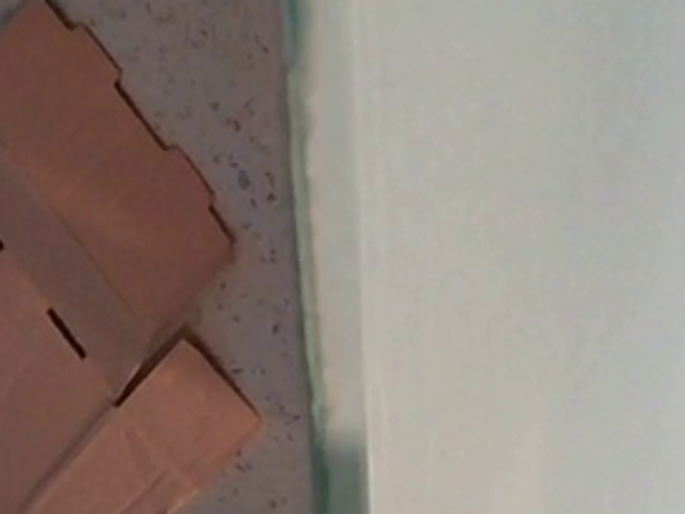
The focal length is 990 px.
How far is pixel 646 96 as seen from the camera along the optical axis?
160mm

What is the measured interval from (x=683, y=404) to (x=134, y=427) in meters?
0.194

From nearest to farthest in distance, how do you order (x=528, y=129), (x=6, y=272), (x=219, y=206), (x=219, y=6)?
(x=528, y=129) < (x=219, y=6) < (x=219, y=206) < (x=6, y=272)

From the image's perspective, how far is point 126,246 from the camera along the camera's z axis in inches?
11.07

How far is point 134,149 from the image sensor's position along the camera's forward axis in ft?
0.899

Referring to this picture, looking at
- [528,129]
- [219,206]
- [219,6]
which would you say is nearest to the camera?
[528,129]

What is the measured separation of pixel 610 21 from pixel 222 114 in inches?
4.87

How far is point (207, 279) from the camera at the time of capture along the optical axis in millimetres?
277

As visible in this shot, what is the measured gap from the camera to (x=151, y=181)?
27.3 cm

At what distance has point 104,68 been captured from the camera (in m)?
0.274

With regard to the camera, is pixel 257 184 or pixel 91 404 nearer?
pixel 257 184

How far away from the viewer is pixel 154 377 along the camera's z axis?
0.988 feet

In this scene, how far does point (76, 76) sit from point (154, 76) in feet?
0.089

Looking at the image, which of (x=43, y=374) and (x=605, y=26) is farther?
(x=43, y=374)

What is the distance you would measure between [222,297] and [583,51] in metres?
0.148

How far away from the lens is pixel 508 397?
0.510ft

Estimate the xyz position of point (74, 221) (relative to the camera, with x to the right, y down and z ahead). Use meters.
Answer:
(-0.079, -0.010, 0.290)

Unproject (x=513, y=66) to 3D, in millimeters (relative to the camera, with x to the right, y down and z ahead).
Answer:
(26, -29, 150)

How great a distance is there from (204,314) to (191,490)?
0.064 meters

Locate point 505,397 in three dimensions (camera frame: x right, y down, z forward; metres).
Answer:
(0.026, 0.022, 0.155)

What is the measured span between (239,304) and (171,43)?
0.073 meters

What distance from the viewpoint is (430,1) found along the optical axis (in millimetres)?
141
